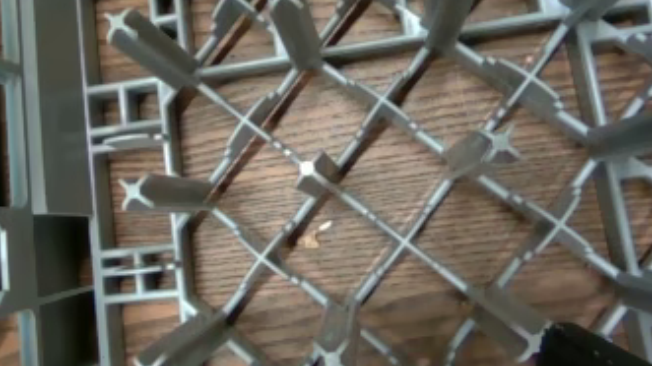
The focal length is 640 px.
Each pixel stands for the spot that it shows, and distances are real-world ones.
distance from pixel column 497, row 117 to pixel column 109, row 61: 16.8 cm
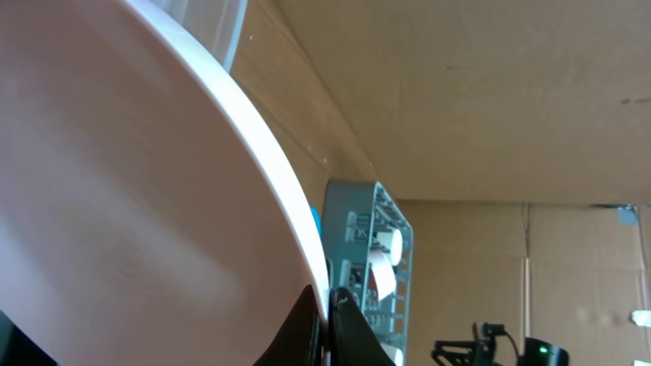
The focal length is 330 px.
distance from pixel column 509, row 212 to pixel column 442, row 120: 64.4 cm
